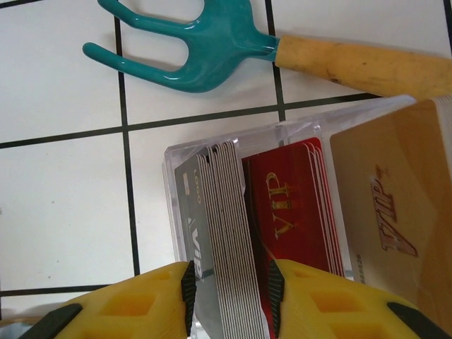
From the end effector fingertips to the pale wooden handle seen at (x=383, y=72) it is 12.5 cm.
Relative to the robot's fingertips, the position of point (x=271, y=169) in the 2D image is higher.
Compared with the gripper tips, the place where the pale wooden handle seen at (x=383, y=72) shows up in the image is higher.
